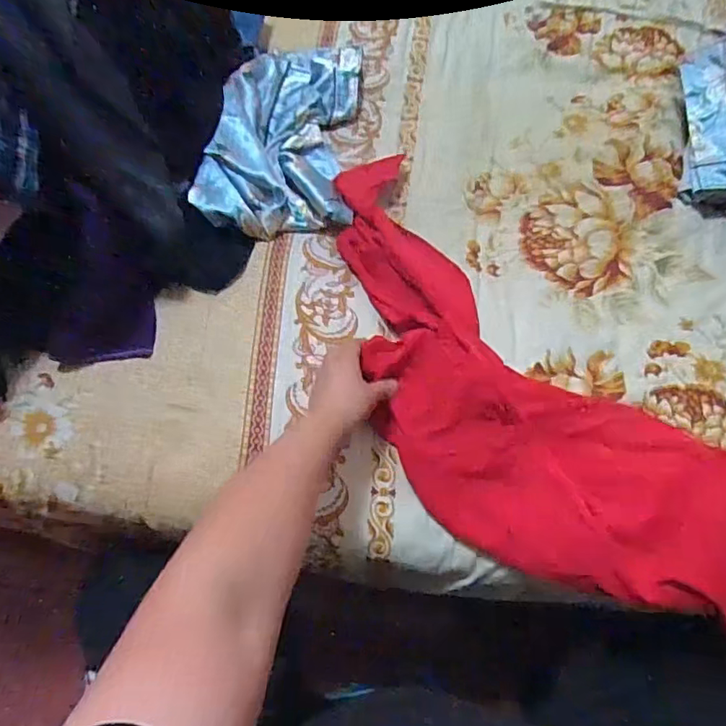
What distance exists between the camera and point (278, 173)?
2.296 ft

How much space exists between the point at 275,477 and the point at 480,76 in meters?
0.714

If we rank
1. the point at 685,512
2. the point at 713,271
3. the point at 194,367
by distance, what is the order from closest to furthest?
the point at 685,512, the point at 194,367, the point at 713,271

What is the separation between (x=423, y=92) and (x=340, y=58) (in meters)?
0.133

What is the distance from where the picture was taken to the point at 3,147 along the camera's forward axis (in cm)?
48.9

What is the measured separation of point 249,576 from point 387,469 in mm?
268

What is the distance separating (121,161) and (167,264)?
12.0 cm

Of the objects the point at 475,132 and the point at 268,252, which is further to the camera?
the point at 475,132

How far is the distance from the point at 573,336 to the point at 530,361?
0.206ft

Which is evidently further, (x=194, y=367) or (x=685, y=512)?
(x=194, y=367)

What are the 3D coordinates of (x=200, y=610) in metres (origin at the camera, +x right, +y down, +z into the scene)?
(-0.086, 0.131, 0.289)

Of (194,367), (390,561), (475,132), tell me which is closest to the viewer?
(390,561)

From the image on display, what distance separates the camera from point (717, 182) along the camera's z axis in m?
0.685

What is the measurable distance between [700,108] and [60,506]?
90.3 centimetres

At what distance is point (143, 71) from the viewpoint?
60.5 cm

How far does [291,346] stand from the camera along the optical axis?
620mm

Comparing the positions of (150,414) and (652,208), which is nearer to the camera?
(150,414)

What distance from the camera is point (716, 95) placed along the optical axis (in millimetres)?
696

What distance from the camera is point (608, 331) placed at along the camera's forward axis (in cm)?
64.4

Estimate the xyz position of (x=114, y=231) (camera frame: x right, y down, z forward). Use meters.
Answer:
(-0.274, -0.145, 0.599)

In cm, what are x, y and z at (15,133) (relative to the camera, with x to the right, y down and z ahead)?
(-30.9, -20.4, 48.4)

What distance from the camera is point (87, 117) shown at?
1.765 ft

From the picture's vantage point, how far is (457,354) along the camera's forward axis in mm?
578
